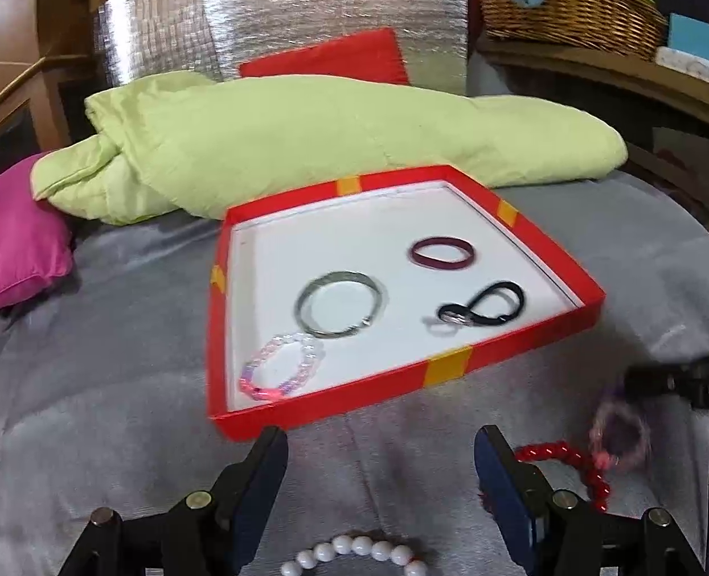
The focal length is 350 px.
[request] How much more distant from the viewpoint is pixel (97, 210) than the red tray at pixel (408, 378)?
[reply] Approx. 17 centimeters
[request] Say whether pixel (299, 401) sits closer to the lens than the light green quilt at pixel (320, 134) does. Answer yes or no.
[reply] Yes
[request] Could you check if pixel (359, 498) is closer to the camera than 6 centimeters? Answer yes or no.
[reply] No
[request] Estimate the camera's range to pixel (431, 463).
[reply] Approx. 16 centimeters
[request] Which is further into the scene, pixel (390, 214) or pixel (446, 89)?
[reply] Pixel (446, 89)
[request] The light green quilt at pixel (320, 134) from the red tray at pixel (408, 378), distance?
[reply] Approx. 29 centimeters
